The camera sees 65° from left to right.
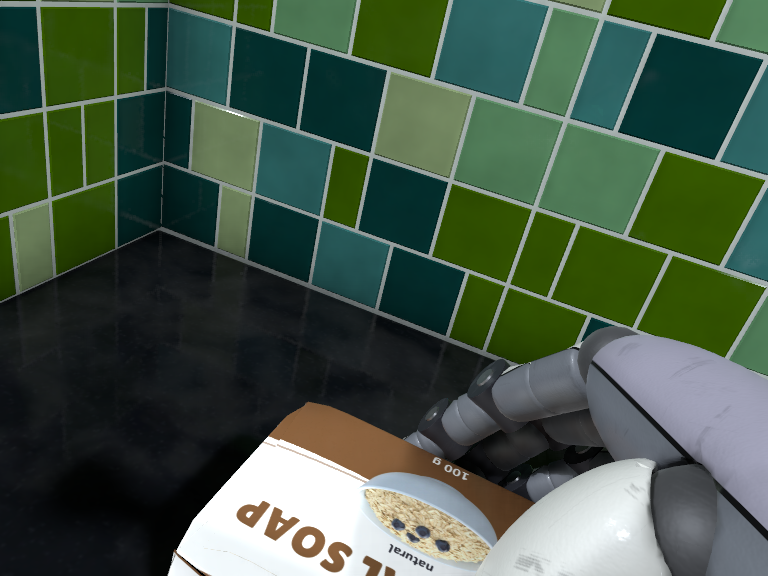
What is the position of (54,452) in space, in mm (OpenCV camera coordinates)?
(-134, 67, 245)

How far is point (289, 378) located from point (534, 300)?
0.481 feet

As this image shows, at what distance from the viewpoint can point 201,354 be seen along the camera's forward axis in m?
0.318

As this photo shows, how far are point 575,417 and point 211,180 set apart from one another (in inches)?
12.53

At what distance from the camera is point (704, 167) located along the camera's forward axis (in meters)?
0.293

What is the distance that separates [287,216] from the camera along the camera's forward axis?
38.8 centimetres

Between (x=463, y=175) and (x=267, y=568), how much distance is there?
25.4cm

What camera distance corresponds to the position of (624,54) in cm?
28.6

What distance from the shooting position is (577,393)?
12.2 cm

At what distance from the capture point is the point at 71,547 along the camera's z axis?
0.212m

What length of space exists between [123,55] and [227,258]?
138 mm

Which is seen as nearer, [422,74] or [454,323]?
[422,74]

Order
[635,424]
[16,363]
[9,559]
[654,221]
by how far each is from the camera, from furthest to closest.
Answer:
[654,221]
[16,363]
[9,559]
[635,424]

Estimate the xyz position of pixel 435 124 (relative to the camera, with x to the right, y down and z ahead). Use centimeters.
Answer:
(2.8, -8.9, 33.1)

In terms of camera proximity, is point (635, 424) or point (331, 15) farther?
point (331, 15)

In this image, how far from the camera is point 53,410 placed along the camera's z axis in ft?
0.866

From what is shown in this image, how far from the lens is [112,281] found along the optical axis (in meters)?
0.359

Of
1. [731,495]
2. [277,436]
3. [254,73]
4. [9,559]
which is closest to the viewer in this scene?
[731,495]

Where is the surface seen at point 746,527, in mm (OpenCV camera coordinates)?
(38, 25, 63)

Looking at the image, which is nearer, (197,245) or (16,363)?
(16,363)

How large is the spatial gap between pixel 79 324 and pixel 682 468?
0.313 meters

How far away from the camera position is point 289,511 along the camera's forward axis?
0.447 feet
